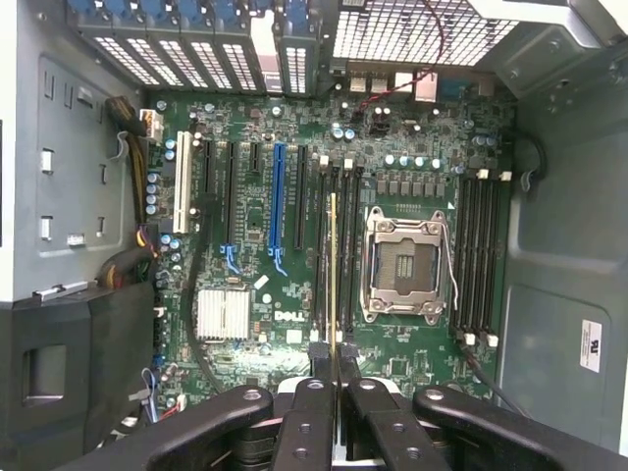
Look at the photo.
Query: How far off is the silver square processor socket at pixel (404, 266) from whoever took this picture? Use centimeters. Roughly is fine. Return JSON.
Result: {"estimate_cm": 34}
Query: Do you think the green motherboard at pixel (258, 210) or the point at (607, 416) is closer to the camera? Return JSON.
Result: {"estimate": "point at (607, 416)"}
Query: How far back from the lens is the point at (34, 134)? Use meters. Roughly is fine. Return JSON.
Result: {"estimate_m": 0.21}
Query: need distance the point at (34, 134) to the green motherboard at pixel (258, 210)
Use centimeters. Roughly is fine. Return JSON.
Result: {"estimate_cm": 17}
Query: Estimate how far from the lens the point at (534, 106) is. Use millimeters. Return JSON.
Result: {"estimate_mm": 313}
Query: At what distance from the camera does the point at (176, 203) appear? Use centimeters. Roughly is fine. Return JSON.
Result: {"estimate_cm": 33}
